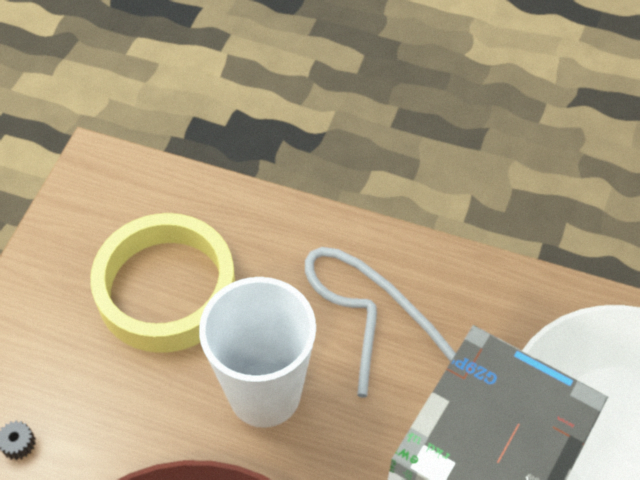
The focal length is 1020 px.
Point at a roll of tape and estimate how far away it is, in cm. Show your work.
Location: (138, 241)
Opposite edges: (123, 341), (194, 218)
Span in pixels = sqrt((194 - 123)**2 + (341 - 218)**2) = 142 px
Actual span ~ 9.7 cm
Depth = focal length * actual span / span in pixels = 1020 * 9.7 / 142 = 69.7 cm
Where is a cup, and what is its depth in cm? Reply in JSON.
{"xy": [259, 346], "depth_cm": 65.0}
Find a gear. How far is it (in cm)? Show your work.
Location: (19, 445)
Opposite edges: (18, 423), (18, 457)
Span in pixels = 457 - 423 = 34 px
Actual span ~ 2.1 cm
Depth = focal length * actual span / span in pixels = 1020 * 2.1 / 34 = 63.0 cm
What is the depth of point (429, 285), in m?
0.701
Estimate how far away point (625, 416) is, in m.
0.646
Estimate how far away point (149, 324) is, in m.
0.658
